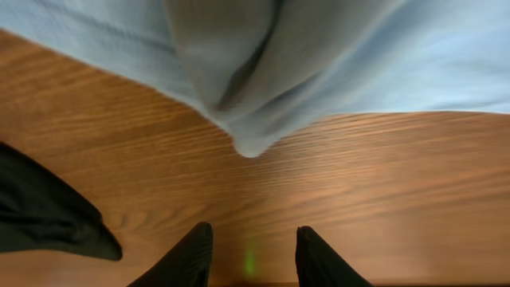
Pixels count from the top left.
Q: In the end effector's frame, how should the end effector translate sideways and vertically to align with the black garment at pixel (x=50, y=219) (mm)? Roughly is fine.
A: Left by 192 millimetres, down by 97 millimetres.
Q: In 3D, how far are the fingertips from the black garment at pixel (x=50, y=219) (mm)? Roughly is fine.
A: 243 millimetres.
